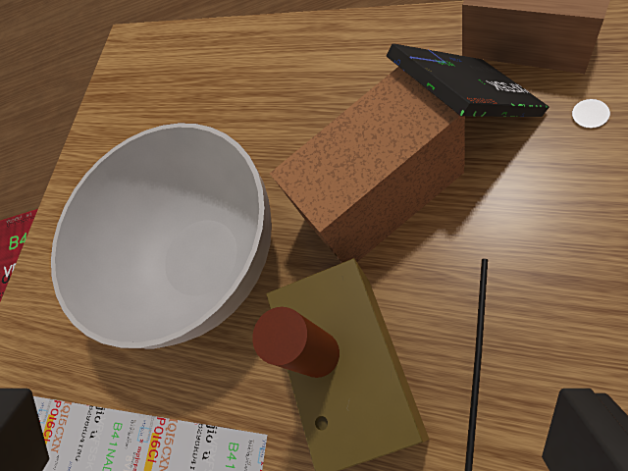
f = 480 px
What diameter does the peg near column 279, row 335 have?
0.9 inches
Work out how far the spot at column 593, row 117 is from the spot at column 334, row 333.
8.3 inches
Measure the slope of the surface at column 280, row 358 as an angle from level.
1°
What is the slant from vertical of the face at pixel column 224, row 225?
83°
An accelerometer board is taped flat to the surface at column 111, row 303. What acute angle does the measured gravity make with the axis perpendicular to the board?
62°
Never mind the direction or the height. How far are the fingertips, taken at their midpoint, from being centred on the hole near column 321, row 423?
1.4 inches
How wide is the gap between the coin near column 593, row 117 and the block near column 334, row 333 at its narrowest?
6.4 inches
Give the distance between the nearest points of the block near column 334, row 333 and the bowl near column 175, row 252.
0.4 inches
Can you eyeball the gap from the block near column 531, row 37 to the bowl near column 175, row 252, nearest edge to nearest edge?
6.4 inches
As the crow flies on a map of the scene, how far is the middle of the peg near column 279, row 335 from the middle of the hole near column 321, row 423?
1.3 inches
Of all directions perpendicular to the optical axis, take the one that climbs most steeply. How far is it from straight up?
63°
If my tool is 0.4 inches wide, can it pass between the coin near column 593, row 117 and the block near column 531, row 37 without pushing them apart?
yep
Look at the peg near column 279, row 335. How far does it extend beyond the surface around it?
2.2 inches
